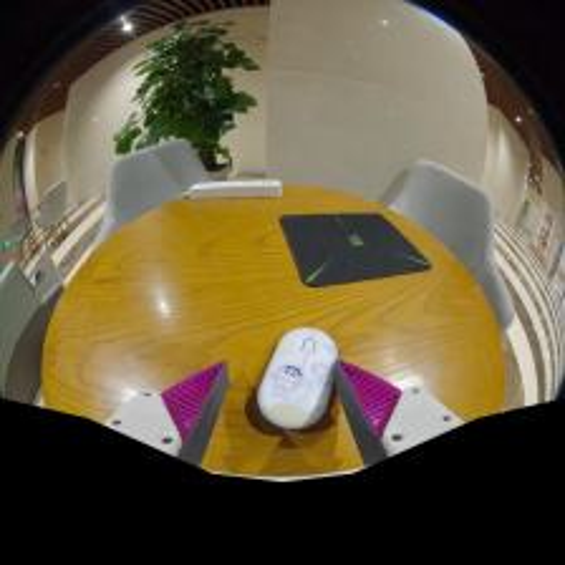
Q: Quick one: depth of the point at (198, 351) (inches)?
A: around 8.5 inches
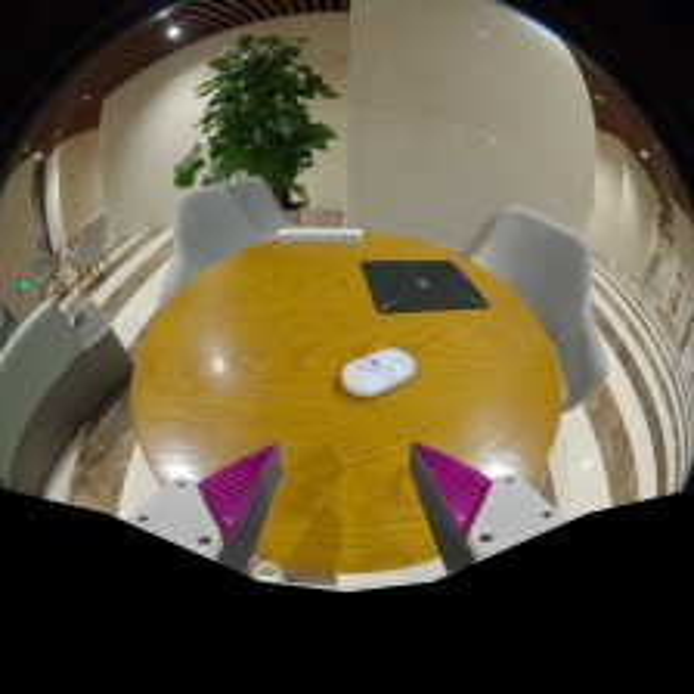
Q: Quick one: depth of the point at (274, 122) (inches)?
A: around 41.9 inches
